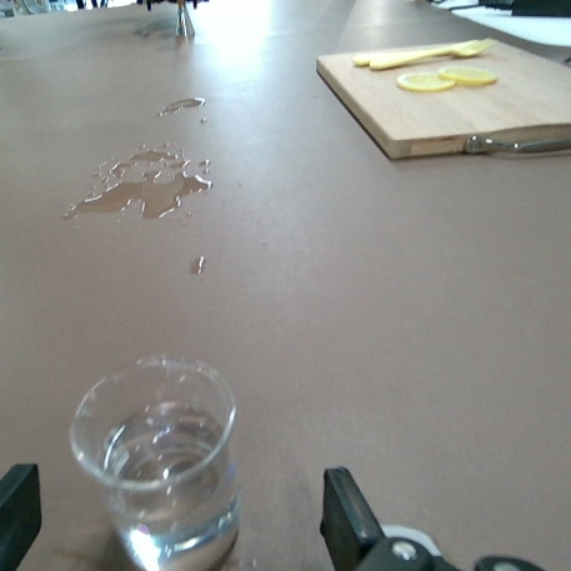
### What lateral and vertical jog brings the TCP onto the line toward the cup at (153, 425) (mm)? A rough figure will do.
16 mm left; 5 mm up.

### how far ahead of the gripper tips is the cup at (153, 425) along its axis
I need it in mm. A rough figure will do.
36 mm.

